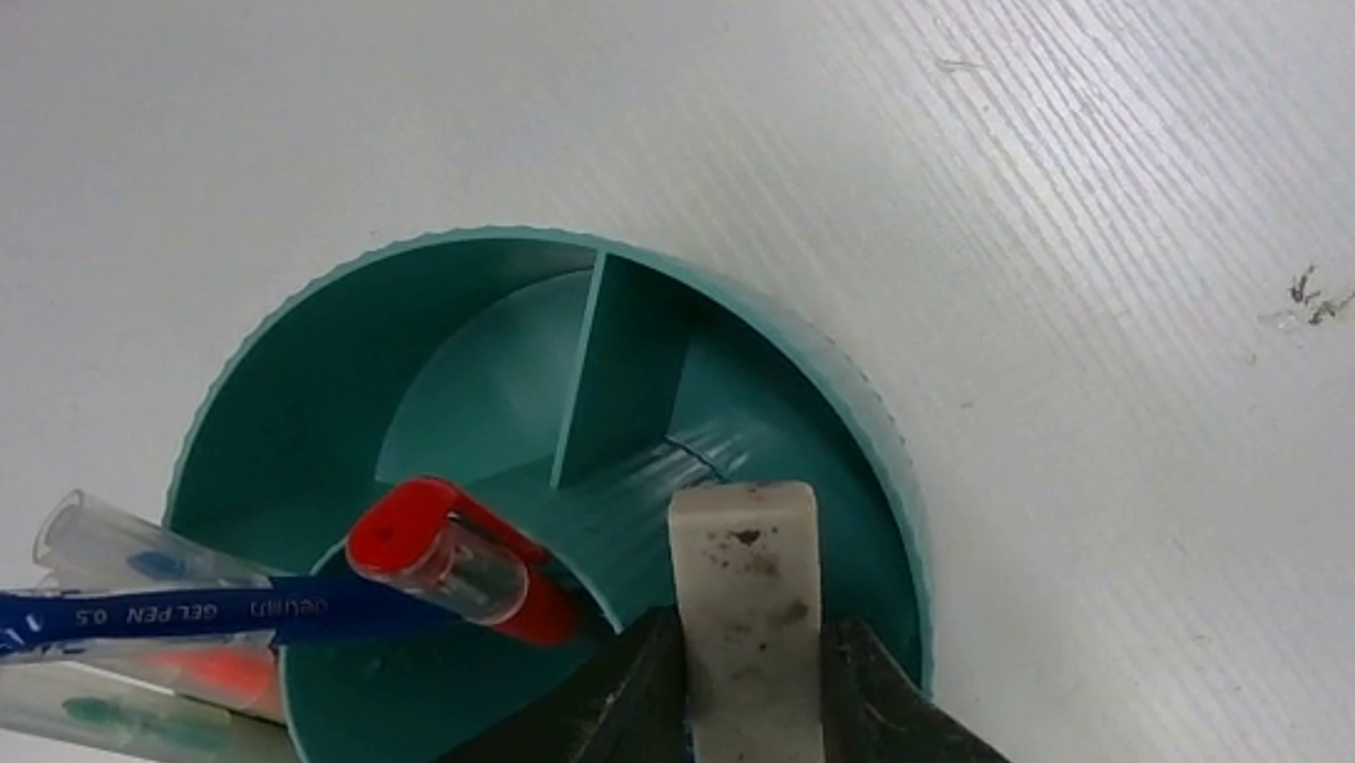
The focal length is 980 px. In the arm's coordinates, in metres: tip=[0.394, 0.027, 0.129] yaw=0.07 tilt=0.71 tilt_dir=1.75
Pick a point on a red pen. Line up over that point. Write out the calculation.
Red pen: at (428, 540)
Where the gripper would land: (749, 630)
Error right in the picture ~ -0.031 m
Error up in the picture ~ 0.021 m
Picture right, in the arm's axes = (cos(yaw), sin(yaw)) = (cos(0.07), sin(0.07)) = (0.998, 0.070)
Picture up, in the arm's axes = (-sin(yaw), cos(yaw)) = (-0.070, 0.998)
Move = error right * picture right + error up * picture up = -0.031 * (0.998, 0.070) + 0.021 * (-0.070, 0.998) = (-0.032, 0.019) m
Goal = tip + move = (0.394, 0.027) + (-0.032, 0.019) = (0.362, 0.046) m
Distance to move = sqrt((-0.032)**2 + 0.019**2) = 0.037 m
Already lined up (within 0.02 m)? 0.037 >= 0.02, so no
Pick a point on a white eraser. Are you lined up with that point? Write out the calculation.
White eraser: at (742, 540)
Where the gripper would land: (749, 630)
Error right in the picture ~ 0.000 m
Error up in the picture ~ 0.016 m
Picture right, in the arm's axes = (cos(yaw), sin(yaw)) = (cos(0.07), sin(0.07)) = (0.998, 0.070)
Picture up, in the arm's axes = (-sin(yaw), cos(yaw)) = (-0.070, 0.998)
Move = error right * picture right + error up * picture up = 0.000 * (0.998, 0.070) + 0.016 * (-0.070, 0.998) = (-0.001, 0.016) m
Goal = tip + move = (0.394, 0.027) + (-0.001, 0.016) = (0.393, 0.043) m
Distance to move = sqrt((-0.001)**2 + 0.016**2) = 0.016 m
Lined up (within 0.02 m)? 0.016 < 0.02, so yes
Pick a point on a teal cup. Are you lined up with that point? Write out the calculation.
Teal cup: at (692, 374)
Where the gripper would land: (749, 630)
Error right in the picture ~ -0.026 m
Error up in the picture ~ 0.036 m
Picture right, in the arm's axes = (cos(yaw), sin(yaw)) = (cos(0.07), sin(0.07)) = (0.998, 0.070)
Picture up, in the arm's axes = (-sin(yaw), cos(yaw)) = (-0.070, 0.998)
Move = error right * picture right + error up * picture up = -0.026 * (0.998, 0.070) + 0.036 * (-0.070, 0.998) = (-0.028, 0.034) m
Goal = tip + move = (0.394, 0.027) + (-0.028, 0.034) = (0.366, 0.061) m
Distance to move = sqrt((-0.028)**2 + 0.034**2) = 0.044 m
Lined up (within 0.02 m)? 0.044 >= 0.02, so no
